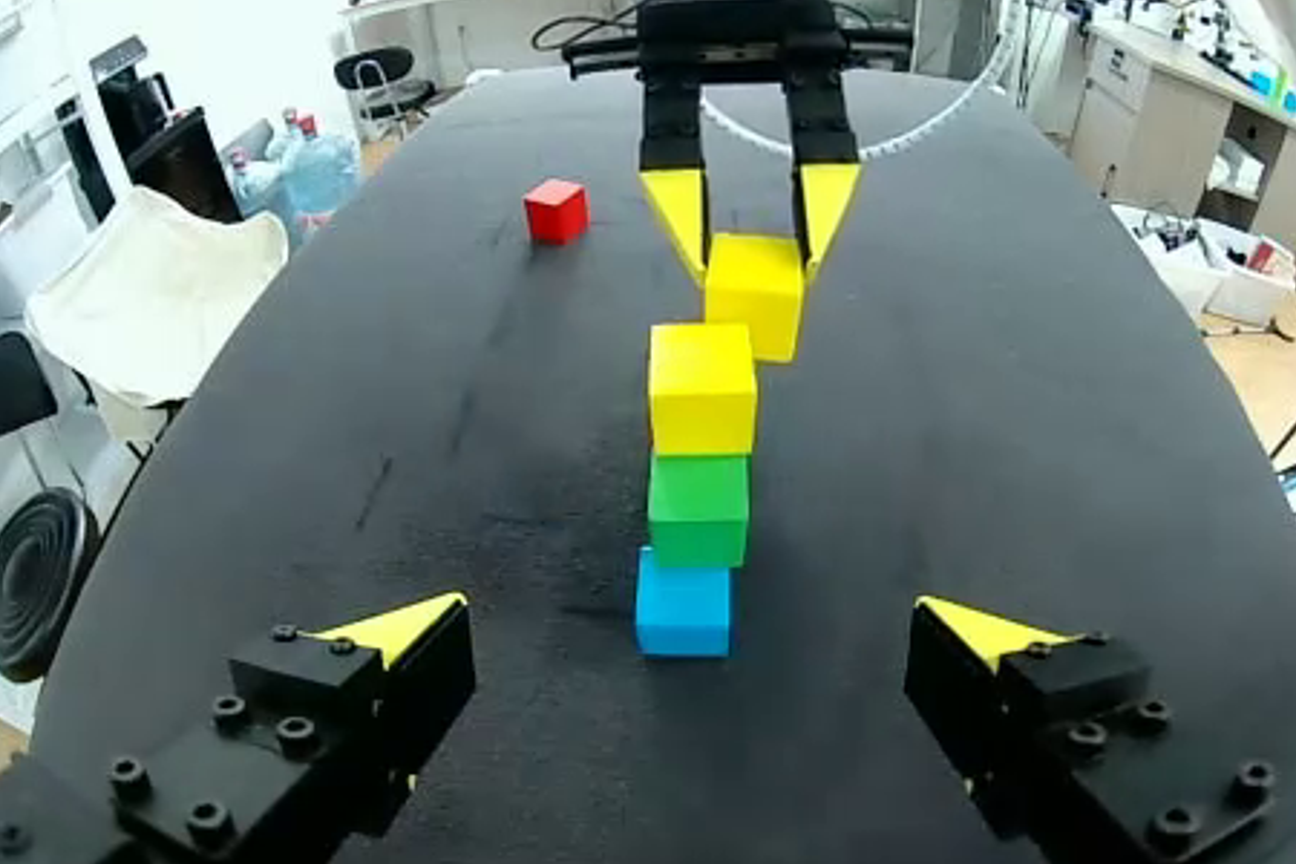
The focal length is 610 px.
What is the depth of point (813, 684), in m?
0.195
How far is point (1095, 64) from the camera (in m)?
1.521
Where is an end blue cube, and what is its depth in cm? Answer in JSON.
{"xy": [681, 603], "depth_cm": 18.8}
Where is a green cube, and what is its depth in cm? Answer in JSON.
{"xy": [695, 499], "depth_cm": 18.4}
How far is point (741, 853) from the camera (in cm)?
15.3
